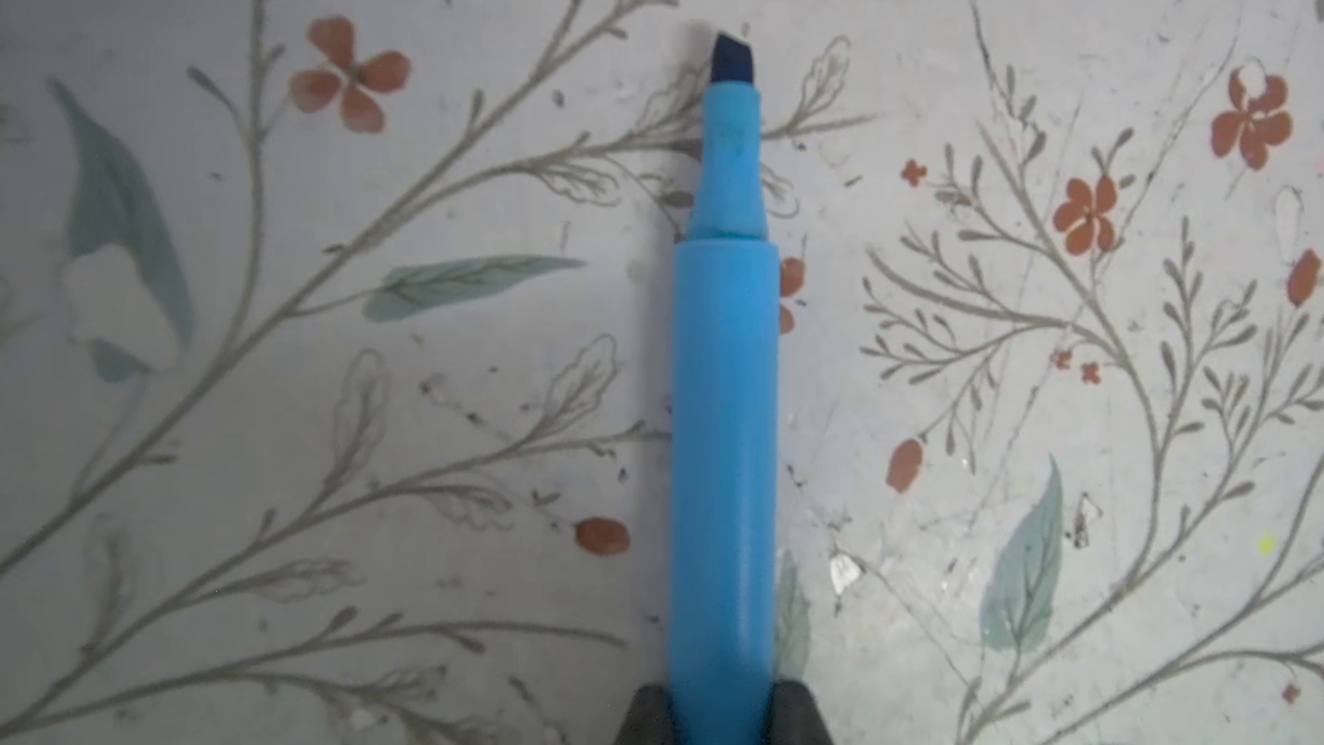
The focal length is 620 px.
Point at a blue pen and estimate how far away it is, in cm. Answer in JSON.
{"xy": [726, 261], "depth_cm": 8.3}
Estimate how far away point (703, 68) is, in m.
0.092
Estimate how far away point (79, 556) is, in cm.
8.2
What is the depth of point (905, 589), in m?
0.105
